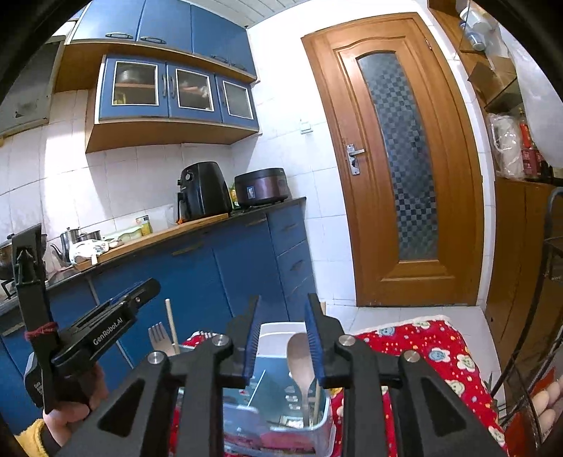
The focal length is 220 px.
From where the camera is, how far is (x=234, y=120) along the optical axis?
1229mm

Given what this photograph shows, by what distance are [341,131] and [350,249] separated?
0.738 meters

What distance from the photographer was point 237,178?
4.127 ft

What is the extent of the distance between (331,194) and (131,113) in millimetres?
1184

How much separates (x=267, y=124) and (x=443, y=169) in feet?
3.832

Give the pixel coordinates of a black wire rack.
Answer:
(529, 381)

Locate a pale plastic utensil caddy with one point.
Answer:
[281, 420]

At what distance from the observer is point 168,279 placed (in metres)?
0.617

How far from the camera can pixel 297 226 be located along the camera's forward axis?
134.8 cm

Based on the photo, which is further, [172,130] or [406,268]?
[406,268]

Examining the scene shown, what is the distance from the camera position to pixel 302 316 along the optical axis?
132.0 centimetres

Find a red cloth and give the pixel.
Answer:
(437, 349)

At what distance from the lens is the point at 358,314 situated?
1.293m

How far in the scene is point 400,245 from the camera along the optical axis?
114.3cm

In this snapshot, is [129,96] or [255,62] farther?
[255,62]

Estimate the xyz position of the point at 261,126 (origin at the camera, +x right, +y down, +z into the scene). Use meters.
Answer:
(-0.144, -0.738, 1.442)

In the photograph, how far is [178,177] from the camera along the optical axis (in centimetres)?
121.6

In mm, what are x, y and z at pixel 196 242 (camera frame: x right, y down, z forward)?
(-302, 47, 726)

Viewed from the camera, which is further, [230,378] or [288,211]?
[288,211]

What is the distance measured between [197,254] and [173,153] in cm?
81.9
